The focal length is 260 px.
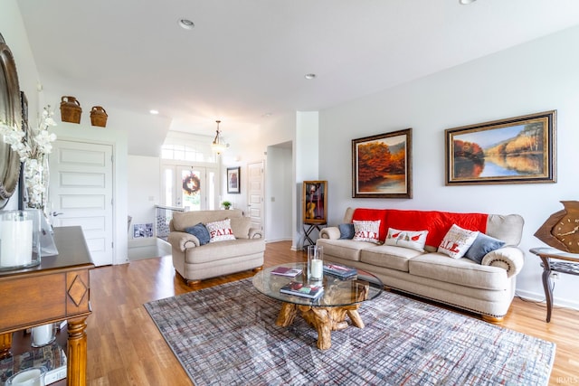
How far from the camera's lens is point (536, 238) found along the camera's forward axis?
281cm

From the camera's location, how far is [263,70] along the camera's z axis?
3.46 meters

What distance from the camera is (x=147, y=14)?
2.36 m

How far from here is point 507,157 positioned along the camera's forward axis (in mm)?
3047

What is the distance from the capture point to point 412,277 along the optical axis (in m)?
2.84

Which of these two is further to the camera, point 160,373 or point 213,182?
point 213,182

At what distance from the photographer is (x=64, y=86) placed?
4047 mm

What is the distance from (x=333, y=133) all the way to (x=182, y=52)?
2968 mm

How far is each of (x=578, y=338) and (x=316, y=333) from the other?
2.12 metres

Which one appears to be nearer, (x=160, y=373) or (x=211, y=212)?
(x=160, y=373)

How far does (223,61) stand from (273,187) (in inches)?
138

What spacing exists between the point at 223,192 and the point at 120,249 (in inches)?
161

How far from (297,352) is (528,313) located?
7.88ft

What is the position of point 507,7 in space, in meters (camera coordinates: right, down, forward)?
(1.95, -1.66, 2.30)

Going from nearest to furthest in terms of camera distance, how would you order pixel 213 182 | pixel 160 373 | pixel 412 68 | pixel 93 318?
pixel 160 373 → pixel 93 318 → pixel 412 68 → pixel 213 182

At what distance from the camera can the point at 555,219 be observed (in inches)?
96.3

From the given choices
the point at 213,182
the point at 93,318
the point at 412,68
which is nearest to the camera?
the point at 93,318

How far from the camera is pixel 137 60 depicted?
317 centimetres

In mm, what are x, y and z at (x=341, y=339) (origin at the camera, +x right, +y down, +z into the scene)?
(414, 1167, 2053)

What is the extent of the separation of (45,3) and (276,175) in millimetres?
4667

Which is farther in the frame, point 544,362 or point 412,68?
point 412,68

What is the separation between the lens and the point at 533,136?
113 inches

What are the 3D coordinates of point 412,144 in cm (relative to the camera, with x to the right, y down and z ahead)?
(186, -74, 388)
